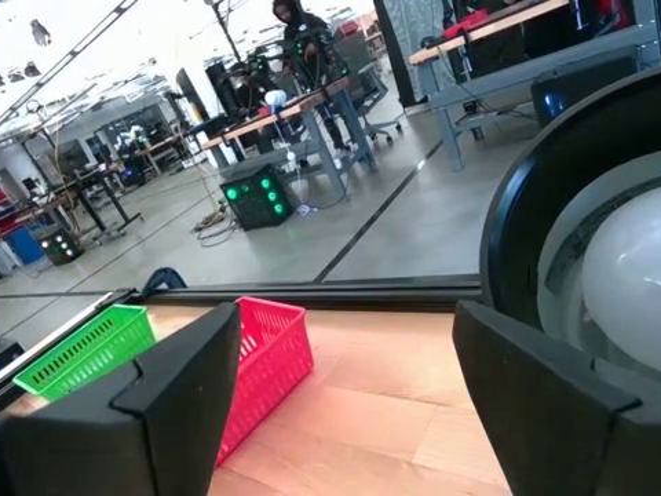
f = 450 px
Which of the point at x=146, y=161 and the point at x=607, y=21 is the camera farther from?
the point at x=146, y=161

From the viewpoint of this shot, is the point at x=26, y=233 under 1000 centimetres away? Yes or no?
yes

Determine the distance from the point at x=146, y=161 to the point at x=607, y=21. Round it. Spell it out.
four hundred seventy-one centimetres

Along the viewing direction, how far away is the point at x=18, y=214? Round it. Spell it out.
five hundred one centimetres

How far into the scene is the point at x=106, y=139, counting from the camera? Round it. Spell it out.
five hundred three centimetres

Tell me how far into the scene the point at x=652, y=130 sits, measured from the camera. Round it. Spell it out.
fourteen centimetres

